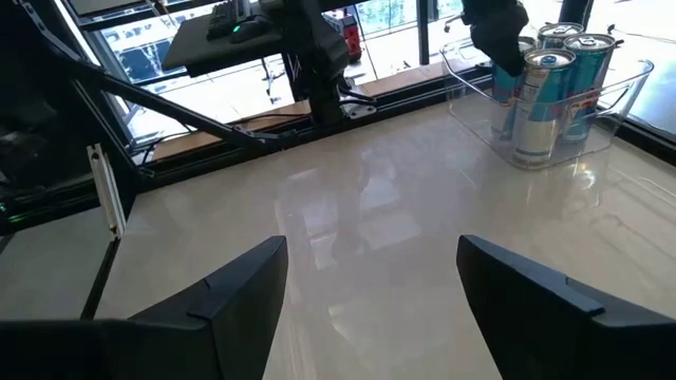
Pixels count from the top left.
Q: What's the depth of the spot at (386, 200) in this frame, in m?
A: The camera is 0.469m from the spot at (386, 200).
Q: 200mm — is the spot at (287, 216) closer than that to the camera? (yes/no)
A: No
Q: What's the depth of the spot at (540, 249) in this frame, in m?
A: 0.366m from the camera.
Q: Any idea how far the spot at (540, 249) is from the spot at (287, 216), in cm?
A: Roughly 31.2cm in a straight line.
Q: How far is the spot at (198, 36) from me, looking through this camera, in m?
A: The camera is 1.175m from the spot at (198, 36).
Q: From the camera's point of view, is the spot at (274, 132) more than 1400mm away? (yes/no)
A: No
